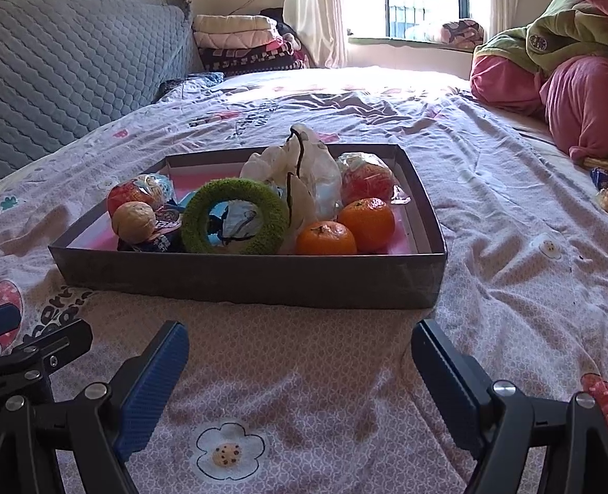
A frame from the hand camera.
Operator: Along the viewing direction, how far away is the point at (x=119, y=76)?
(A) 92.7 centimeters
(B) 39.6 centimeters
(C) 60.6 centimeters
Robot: (A) 92.7 centimeters
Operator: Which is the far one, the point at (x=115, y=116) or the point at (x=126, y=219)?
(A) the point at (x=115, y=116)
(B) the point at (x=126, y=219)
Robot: (A) the point at (x=115, y=116)
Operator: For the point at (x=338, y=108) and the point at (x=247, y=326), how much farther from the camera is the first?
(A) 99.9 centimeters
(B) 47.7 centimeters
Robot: (B) 47.7 centimeters
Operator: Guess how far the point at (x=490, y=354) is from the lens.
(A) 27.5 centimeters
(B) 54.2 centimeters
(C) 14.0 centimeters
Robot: (C) 14.0 centimeters
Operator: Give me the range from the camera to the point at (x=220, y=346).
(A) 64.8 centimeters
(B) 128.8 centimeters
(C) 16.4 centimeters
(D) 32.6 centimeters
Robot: (C) 16.4 centimeters
